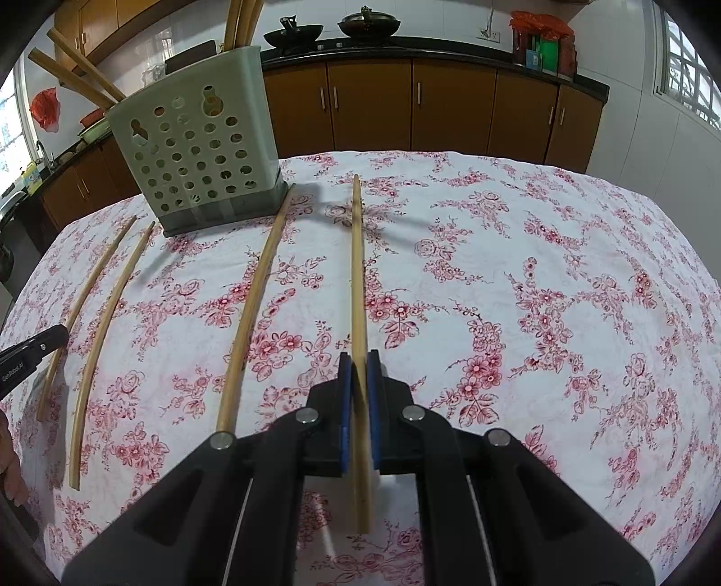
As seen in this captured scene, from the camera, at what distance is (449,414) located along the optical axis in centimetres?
11.0

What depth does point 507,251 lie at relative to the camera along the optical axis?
17.9cm

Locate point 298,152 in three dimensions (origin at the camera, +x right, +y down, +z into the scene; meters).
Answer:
(-0.297, -0.705, 1.233)

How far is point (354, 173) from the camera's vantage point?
25.9 cm

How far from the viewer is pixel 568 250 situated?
0.584 ft

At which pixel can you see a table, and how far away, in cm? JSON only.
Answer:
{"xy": [563, 253], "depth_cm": 17.6}

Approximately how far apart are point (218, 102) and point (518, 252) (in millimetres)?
239

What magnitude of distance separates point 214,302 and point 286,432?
0.400 feet

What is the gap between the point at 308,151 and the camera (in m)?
1.230

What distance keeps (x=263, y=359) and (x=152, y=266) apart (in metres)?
0.154

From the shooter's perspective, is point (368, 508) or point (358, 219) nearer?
point (368, 508)

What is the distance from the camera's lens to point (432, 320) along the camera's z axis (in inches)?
5.67

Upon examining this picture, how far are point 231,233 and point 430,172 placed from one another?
20.0 cm

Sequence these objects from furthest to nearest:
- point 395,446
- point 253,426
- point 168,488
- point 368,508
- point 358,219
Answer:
1. point 358,219
2. point 253,426
3. point 368,508
4. point 395,446
5. point 168,488

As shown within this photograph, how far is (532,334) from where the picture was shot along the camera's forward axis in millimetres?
132

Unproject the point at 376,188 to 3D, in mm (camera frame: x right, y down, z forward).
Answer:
(16, -95, 238)

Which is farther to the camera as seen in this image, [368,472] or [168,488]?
[368,472]

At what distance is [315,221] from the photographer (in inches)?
8.23
